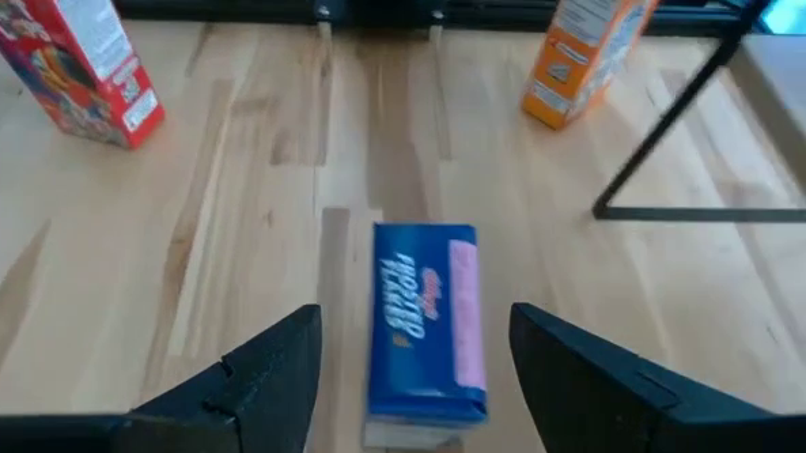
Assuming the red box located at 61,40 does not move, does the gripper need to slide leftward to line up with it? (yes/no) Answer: Yes
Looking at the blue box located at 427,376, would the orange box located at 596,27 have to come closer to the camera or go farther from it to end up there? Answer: Closer
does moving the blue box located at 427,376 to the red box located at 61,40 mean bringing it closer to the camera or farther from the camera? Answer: Farther
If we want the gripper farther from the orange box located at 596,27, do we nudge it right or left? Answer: Left
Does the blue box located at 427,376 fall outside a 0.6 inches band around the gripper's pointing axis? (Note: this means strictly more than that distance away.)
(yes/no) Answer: Yes
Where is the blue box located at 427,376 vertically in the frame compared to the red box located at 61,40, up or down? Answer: Down
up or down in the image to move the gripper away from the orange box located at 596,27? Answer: Down
